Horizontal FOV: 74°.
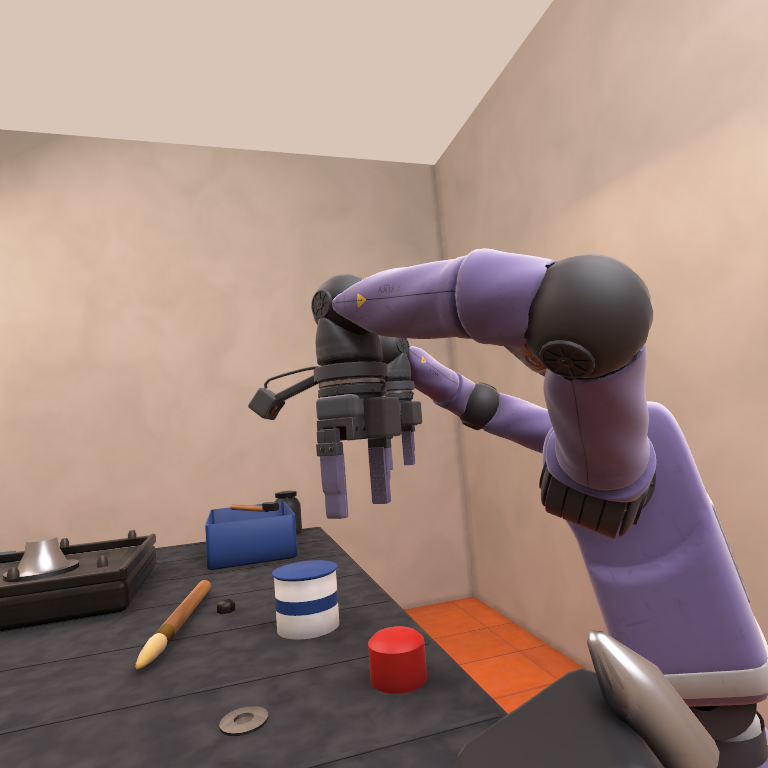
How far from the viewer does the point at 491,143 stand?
8.408 feet

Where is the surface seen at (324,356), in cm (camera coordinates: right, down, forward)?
(-5.4, -2.5, 45.6)

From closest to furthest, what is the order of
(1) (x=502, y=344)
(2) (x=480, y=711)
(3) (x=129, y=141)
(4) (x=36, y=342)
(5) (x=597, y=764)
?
(5) (x=597, y=764) → (1) (x=502, y=344) → (2) (x=480, y=711) → (4) (x=36, y=342) → (3) (x=129, y=141)

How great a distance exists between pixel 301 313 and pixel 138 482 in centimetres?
124.0

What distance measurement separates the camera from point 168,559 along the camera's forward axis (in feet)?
4.56

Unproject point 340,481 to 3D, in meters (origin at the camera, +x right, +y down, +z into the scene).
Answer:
(-0.037, 0.082, 0.424)

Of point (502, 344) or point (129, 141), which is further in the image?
point (129, 141)

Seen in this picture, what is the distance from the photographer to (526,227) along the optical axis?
90.66 inches

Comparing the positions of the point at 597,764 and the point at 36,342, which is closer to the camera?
the point at 597,764

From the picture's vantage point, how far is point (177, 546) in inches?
60.98

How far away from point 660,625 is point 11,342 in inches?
114.81

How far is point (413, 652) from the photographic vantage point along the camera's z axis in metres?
0.60

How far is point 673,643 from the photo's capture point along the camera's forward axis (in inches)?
21.09

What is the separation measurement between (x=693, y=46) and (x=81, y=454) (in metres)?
2.94

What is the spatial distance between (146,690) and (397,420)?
0.51 m

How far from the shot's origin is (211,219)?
2.82m

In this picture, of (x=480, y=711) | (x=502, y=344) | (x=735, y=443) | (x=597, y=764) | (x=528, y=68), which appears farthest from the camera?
(x=528, y=68)

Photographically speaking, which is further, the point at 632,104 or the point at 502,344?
the point at 632,104

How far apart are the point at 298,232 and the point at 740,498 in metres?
2.47

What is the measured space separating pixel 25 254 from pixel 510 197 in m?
2.42

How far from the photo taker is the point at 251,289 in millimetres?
2840

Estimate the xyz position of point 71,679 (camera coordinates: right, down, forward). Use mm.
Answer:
(-430, 406, 695)

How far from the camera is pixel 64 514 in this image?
2.46 metres
